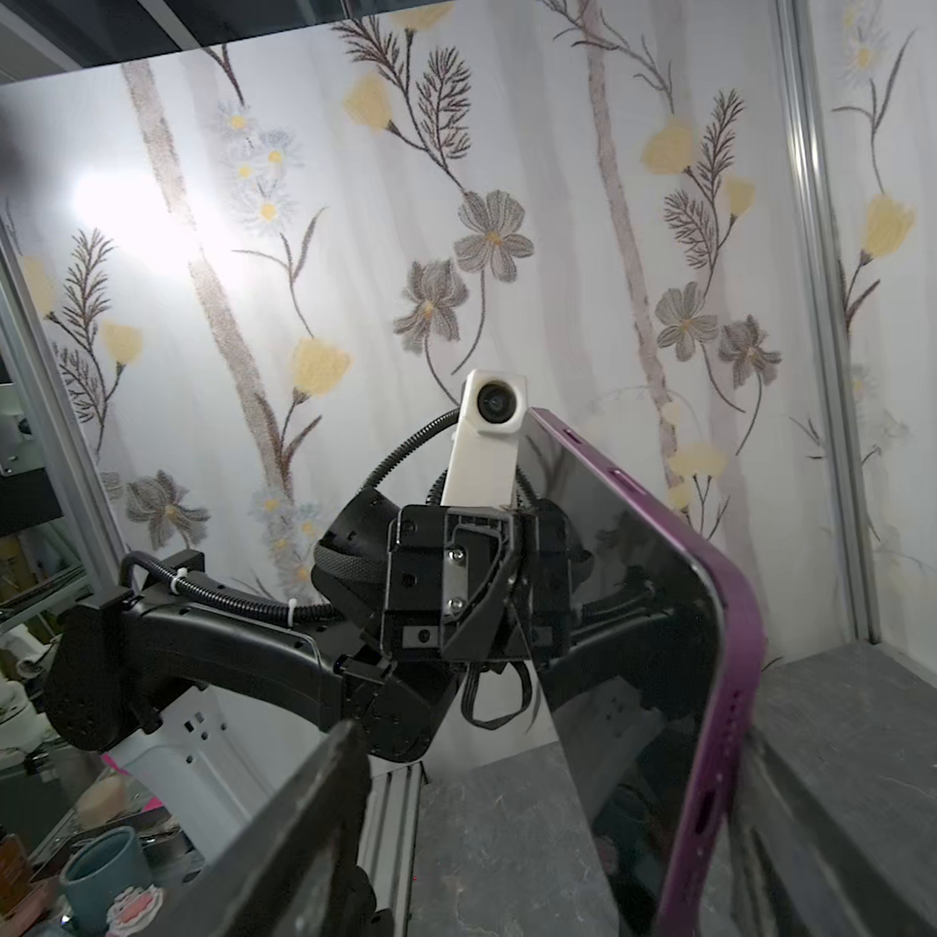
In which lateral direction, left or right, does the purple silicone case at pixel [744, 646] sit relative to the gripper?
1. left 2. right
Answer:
2
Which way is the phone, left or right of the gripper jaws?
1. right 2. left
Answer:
1
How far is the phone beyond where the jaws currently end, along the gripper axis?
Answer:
1.1 cm.
